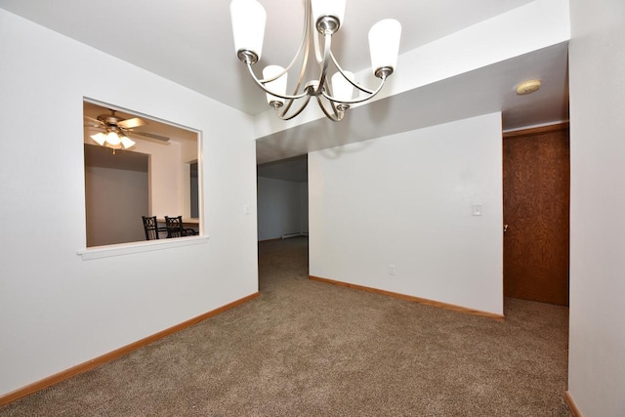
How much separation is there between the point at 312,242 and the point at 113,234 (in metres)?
5.22

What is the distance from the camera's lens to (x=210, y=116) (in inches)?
97.0

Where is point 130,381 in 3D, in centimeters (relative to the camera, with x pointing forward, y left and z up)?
(153, 125, -119)

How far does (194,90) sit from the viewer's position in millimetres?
2309

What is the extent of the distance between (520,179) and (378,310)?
7.63ft

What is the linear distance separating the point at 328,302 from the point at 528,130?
311 cm

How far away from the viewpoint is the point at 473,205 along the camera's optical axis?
239cm

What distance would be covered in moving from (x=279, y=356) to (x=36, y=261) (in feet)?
5.84

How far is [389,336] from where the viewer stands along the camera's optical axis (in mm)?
2006

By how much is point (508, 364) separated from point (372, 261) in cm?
163

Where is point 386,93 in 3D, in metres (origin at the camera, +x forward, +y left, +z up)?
(1.87, -0.62, 0.96)

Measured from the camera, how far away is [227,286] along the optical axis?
8.64 ft

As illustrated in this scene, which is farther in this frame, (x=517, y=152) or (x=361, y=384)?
(x=517, y=152)

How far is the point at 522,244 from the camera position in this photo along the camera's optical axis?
2715 mm

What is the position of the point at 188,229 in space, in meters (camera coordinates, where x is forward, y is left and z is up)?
(3.58, 1.98, -0.35)

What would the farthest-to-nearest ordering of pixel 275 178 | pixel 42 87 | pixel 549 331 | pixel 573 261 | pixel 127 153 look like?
pixel 275 178 > pixel 127 153 > pixel 549 331 > pixel 42 87 > pixel 573 261

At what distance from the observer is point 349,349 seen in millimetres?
1833

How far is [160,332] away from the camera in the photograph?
2047 millimetres

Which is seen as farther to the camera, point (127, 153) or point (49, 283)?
point (127, 153)

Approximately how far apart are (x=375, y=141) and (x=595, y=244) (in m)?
2.29

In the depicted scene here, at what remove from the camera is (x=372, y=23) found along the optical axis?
1476 millimetres

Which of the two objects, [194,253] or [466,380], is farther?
[194,253]

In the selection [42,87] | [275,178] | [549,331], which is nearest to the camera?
[42,87]
